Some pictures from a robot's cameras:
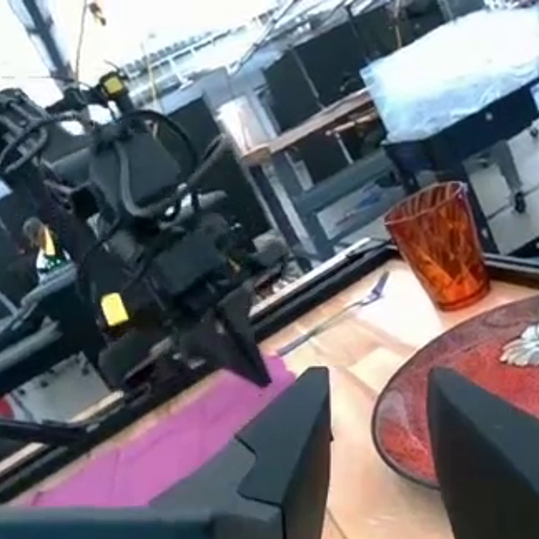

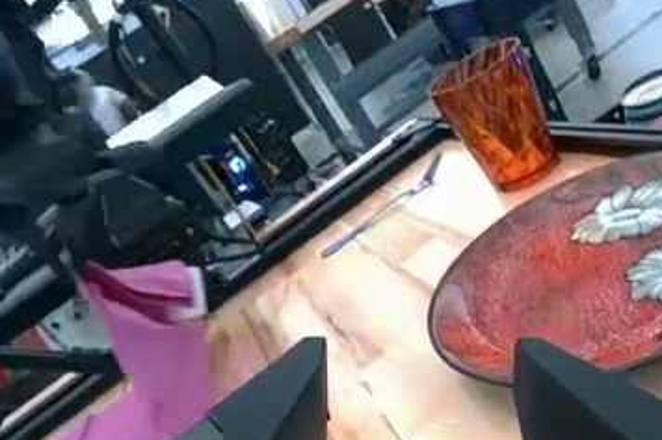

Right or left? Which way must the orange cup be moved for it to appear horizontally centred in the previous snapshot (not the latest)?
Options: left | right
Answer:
left
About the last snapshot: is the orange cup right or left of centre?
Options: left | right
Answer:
right
